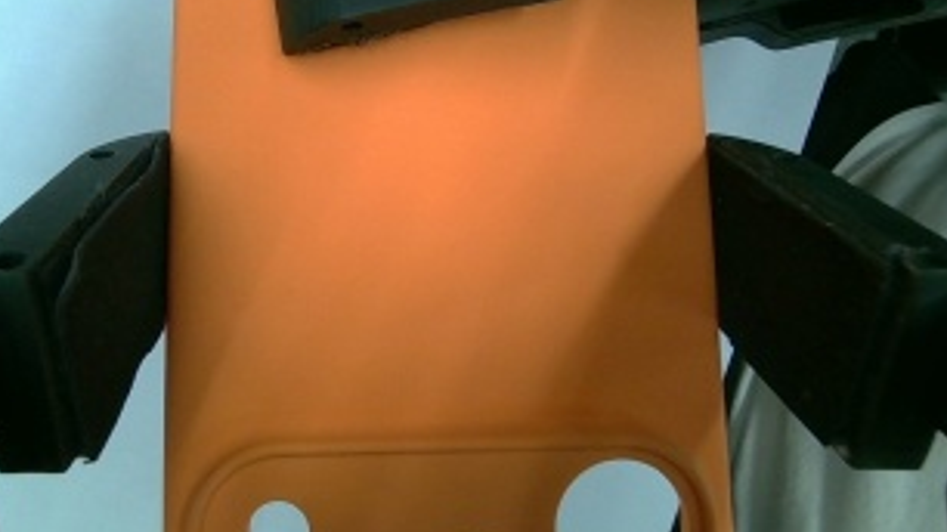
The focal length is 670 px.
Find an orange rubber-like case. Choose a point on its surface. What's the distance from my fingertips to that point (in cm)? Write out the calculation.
Where the fingertips would meet: at (450, 218), depth ≈ 11.4 cm
Orange rubber-like case: at (444, 307), depth ≈ 8.3 cm
Forward = object depth − fingertip depth = 8.3 − 11.4 = -3.1 cm
Right of the fingertips ≈ -0.3 cm
Down from the fingertips ≈ 0.9 cm
Straight-line distance = √(forward² + right² + down²) = √((-3.1)² + (-0.3)² + 0.9²) = 3.2 cm
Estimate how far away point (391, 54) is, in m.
0.087
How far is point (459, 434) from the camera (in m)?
0.081
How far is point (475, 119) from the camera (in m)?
0.086
